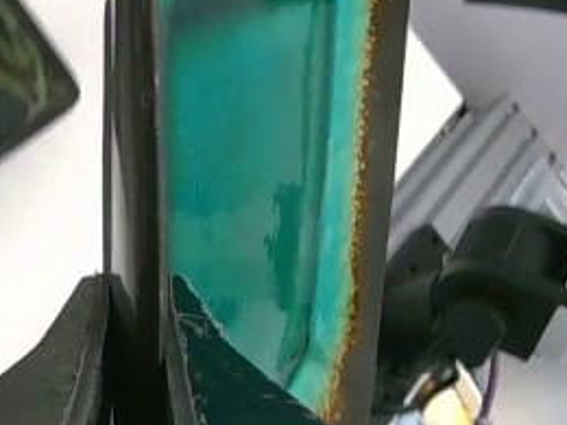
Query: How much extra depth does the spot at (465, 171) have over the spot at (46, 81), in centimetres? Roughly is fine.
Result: 28 centimeters
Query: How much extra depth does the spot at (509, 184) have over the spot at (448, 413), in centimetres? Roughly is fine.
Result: 16 centimeters
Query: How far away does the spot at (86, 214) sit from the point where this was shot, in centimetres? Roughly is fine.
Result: 52 centimeters
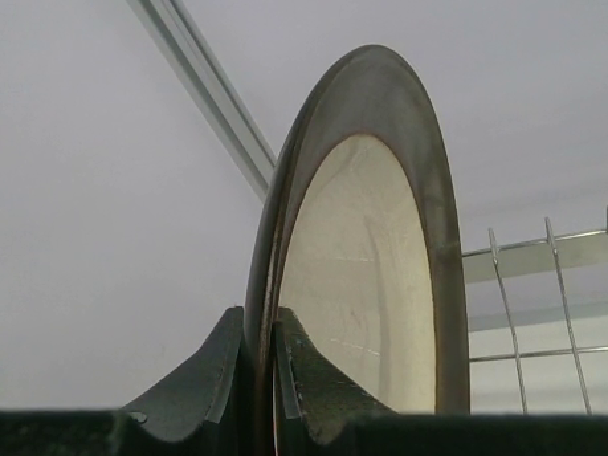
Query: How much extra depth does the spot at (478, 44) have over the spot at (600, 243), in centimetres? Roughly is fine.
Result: 15 centimeters
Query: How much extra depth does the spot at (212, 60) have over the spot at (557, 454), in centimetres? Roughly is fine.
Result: 46 centimeters
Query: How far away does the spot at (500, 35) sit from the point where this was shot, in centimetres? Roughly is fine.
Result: 44 centimeters
